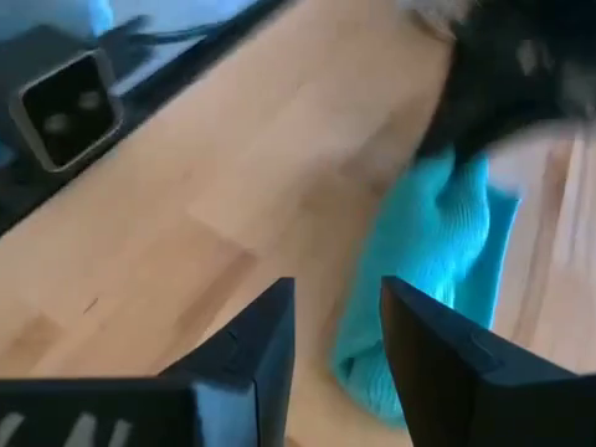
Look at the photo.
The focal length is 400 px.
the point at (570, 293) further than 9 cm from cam Yes.
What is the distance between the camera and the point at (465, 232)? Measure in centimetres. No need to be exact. 18 cm.
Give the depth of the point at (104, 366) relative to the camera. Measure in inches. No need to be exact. 6 in.
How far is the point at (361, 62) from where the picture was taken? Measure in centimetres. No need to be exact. 26 cm.
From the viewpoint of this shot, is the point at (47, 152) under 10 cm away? No.
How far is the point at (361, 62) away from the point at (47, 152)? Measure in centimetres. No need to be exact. 19 cm.
